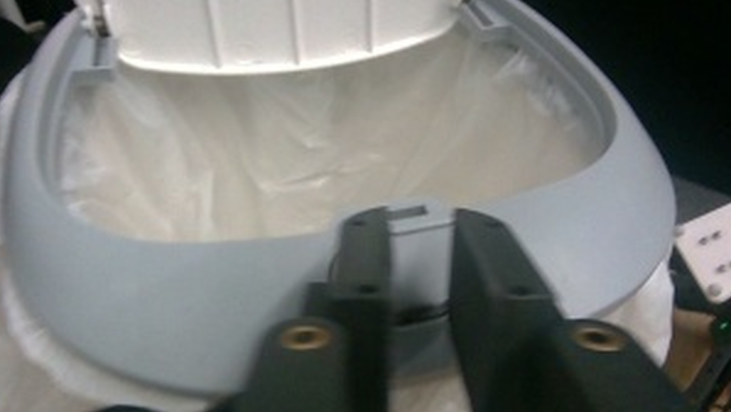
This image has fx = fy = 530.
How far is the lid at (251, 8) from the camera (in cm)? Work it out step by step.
True span ≈ 14.6 cm
Edges: (82, 8), (452, 8)
Span in pixels = 452 − 82 = 370 px
Depth = focal length × true span ÷ span in pixels = 530 × 14.6 ÷ 370 = 20.9 cm
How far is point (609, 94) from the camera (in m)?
0.170
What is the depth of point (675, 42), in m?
1.109
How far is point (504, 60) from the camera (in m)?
0.218
